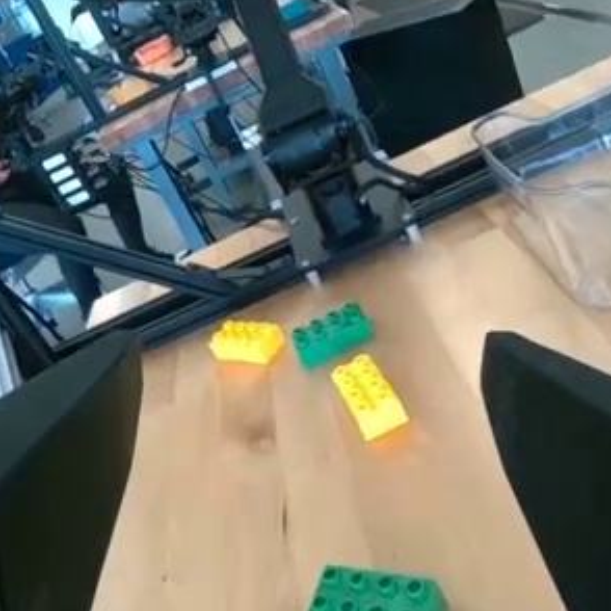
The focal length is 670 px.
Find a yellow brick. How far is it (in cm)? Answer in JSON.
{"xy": [368, 393], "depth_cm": 46.1}
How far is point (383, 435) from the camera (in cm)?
44.7
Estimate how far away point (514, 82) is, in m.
2.44
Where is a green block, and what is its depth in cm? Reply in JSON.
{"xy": [368, 601], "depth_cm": 33.2}
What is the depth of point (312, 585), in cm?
37.6
